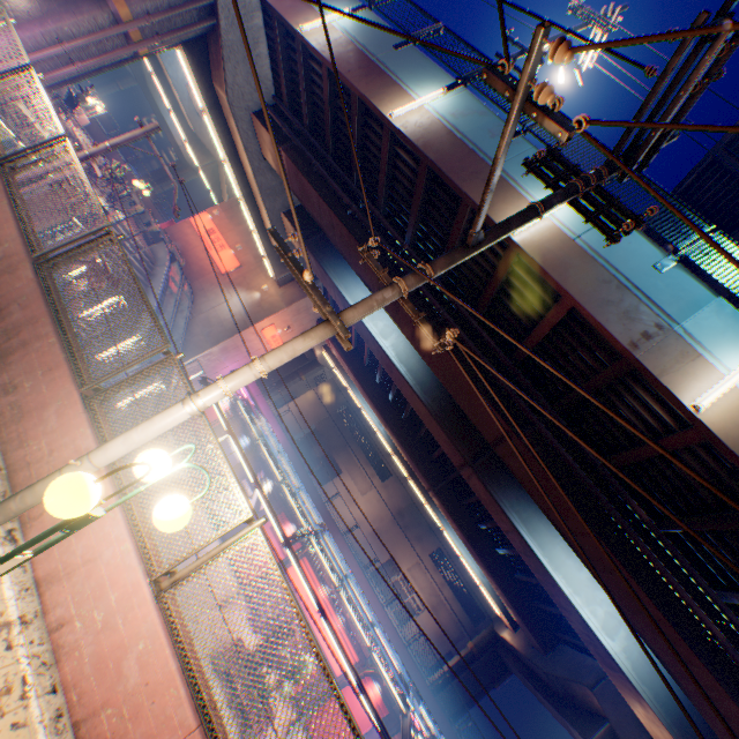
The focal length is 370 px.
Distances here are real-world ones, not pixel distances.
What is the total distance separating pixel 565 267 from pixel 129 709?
9.77 m

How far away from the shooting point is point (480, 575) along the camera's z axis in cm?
2819

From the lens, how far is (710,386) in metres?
7.06

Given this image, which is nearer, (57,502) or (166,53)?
(57,502)

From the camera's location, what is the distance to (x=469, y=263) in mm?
10695

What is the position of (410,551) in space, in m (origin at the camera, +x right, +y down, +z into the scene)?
(4.80, 21.29, 43.25)

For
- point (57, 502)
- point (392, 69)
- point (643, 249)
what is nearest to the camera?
point (57, 502)

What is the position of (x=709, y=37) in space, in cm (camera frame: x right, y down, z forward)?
(354, -346, 385)

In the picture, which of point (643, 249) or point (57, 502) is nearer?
point (57, 502)

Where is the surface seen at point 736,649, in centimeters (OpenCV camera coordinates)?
(820, 626, 827)

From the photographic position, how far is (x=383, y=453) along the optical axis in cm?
4772

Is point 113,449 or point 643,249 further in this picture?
point 643,249

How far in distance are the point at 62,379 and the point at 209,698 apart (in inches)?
160

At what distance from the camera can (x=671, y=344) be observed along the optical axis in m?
7.41

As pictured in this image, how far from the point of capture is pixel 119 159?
31344mm

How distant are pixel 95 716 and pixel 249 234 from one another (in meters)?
30.9

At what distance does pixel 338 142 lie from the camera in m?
13.8

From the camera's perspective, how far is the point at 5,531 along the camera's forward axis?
12.8 feet

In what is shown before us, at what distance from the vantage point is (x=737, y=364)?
7.19m

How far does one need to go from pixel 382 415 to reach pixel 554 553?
50.4 feet

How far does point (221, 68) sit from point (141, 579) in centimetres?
1740

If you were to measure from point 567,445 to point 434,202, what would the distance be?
7760mm

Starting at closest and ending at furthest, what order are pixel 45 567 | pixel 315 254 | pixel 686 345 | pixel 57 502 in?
pixel 57 502 → pixel 45 567 → pixel 686 345 → pixel 315 254
